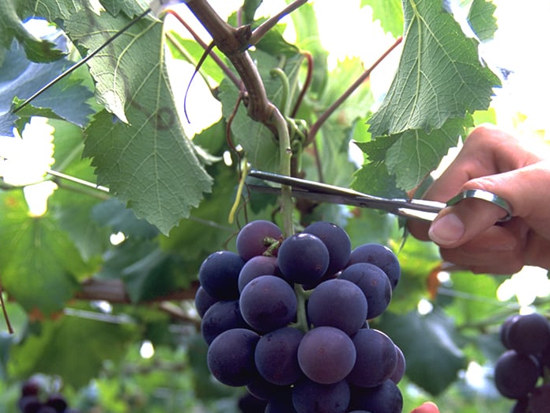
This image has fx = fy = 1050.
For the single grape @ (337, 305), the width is 2.7 cm.
